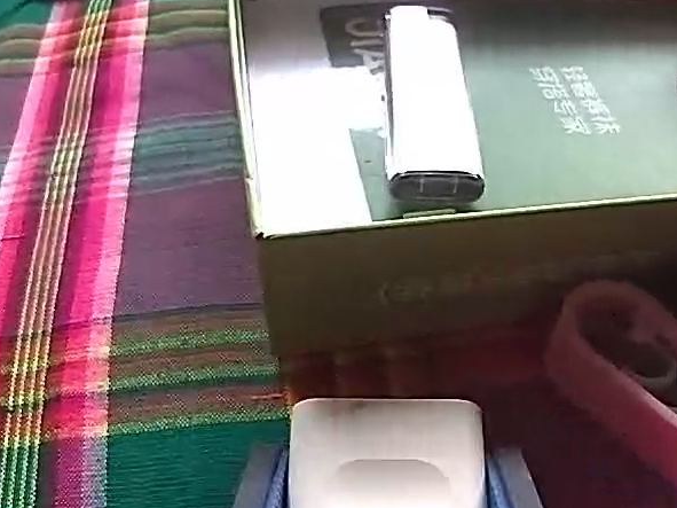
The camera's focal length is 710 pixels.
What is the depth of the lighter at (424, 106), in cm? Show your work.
Real span ~ 2.2 cm
Edge pixels: (386, 107), (469, 105)
Span in the image = sqrt((469 - 386)**2 + (107 - 105)**2) = 83 px
Distance from the camera = focal length * real span / span in the image = 710 * 2.2 / 83 = 18.8 cm
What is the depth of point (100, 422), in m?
0.134
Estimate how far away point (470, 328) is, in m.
0.148
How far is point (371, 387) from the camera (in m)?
0.142
